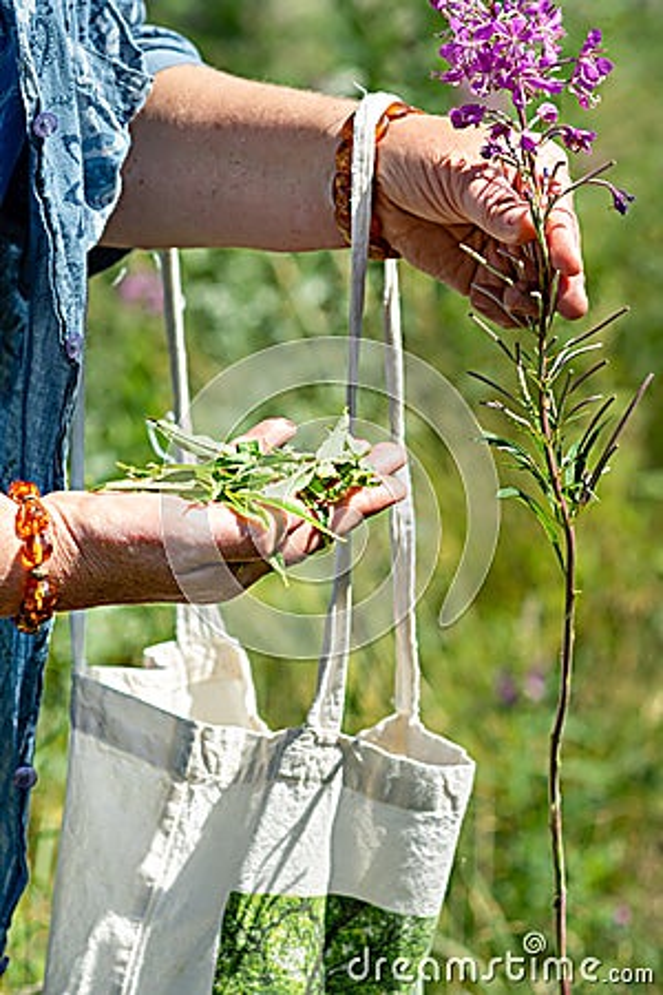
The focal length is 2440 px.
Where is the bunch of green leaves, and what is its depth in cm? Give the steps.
Pixel: (255, 474)
Edge pixels: (120, 467), (376, 480)
Size in the image = √((376 − 120)² + (480 − 467)²) = 256 px
Real size ≈ 12.9 cm
Distance = focal length × real size ÷ size in the image = 2440 × 12.9 ÷ 256 = 123.0 cm
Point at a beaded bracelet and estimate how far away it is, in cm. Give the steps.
Pixel: (345, 180)
Edge pixels: (370, 257), (390, 105)
Size in the image = √((390 − 370)² + (257 − 105)²) = 153 px
Real size ≈ 8.8 cm
Distance = focal length × real size ÷ size in the image = 2440 × 8.8 ÷ 153 = 140.3 cm
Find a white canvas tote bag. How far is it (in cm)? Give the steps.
Pixel: (257, 812)
Edge pixels: (177, 991), (383, 96)
Size in the image = √((383 − 177)² + (991 − 96)²) = 918 px
Real size ≈ 49.6 cm
Distance = focal length × real size ÷ size in the image = 2440 × 49.6 ÷ 918 = 131.8 cm
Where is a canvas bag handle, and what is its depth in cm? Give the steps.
Pixel: (396, 416)
Edge pixels: (339, 730), (374, 93)
Size in the image = √((374 − 339)² + (730 − 93)²) = 638 px
Real size ≈ 34.6 cm
Distance = focal length × real size ÷ size in the image = 2440 × 34.6 ÷ 638 = 132.3 cm
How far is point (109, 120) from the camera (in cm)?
139.0
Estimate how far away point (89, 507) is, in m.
1.240
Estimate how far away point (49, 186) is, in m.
1.339
